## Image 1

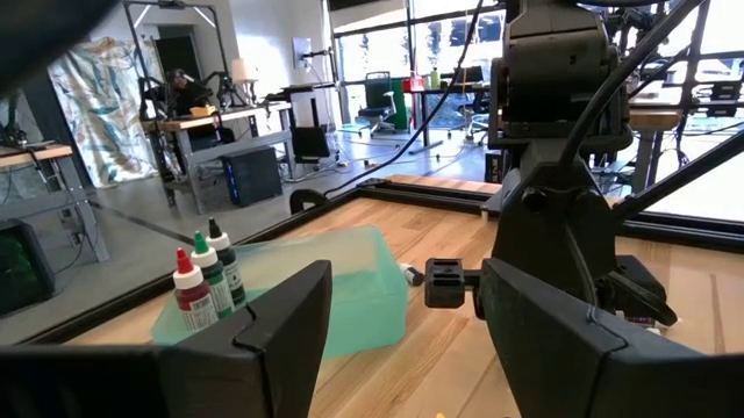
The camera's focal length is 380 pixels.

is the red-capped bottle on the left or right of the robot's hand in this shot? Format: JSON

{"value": "left"}

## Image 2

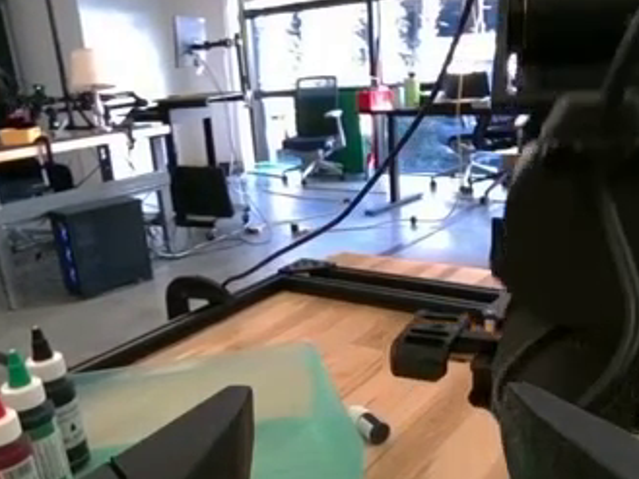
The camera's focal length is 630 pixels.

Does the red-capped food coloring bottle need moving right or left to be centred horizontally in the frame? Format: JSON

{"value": "right"}

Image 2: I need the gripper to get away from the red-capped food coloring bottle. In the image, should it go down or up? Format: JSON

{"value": "up"}

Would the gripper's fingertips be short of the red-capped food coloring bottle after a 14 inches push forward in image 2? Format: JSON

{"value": false}

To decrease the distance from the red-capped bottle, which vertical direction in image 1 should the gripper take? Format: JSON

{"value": "down"}

